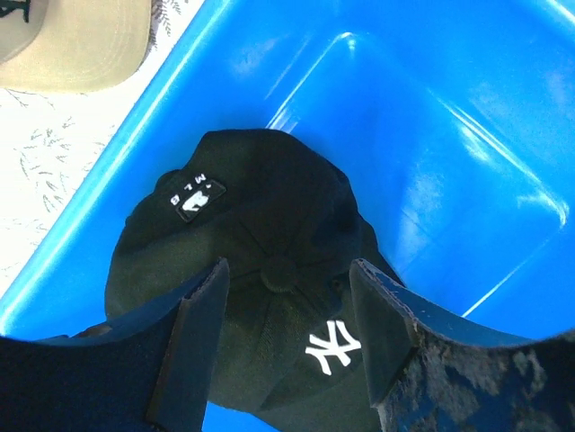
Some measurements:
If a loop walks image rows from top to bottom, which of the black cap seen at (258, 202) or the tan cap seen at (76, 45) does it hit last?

the black cap

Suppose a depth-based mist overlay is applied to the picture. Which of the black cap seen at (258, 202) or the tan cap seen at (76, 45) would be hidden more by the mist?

the tan cap

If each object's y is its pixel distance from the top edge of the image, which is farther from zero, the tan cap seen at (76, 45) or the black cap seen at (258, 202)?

the black cap

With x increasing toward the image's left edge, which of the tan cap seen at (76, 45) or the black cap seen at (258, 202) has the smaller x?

the black cap

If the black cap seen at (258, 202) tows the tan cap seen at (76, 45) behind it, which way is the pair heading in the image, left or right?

right

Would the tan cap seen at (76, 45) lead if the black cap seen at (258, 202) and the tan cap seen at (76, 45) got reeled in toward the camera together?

no

